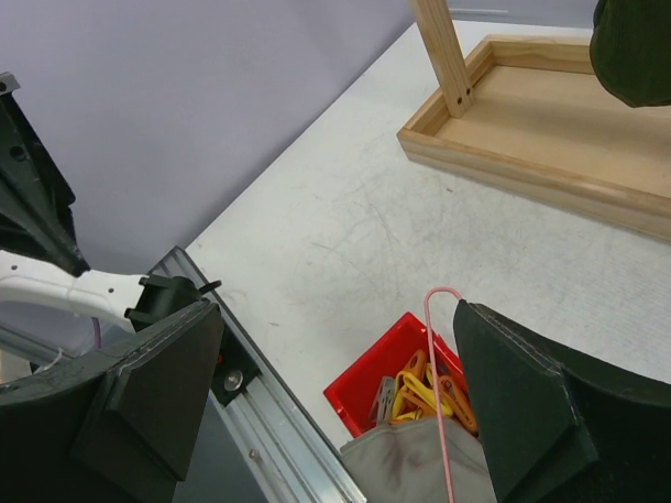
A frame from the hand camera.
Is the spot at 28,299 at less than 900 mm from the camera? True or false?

True.

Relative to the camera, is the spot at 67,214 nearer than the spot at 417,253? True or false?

True.

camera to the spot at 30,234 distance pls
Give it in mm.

287 mm.

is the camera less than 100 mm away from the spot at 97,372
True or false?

True.

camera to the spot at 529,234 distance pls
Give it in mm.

508 mm.

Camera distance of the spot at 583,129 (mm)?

547 mm.

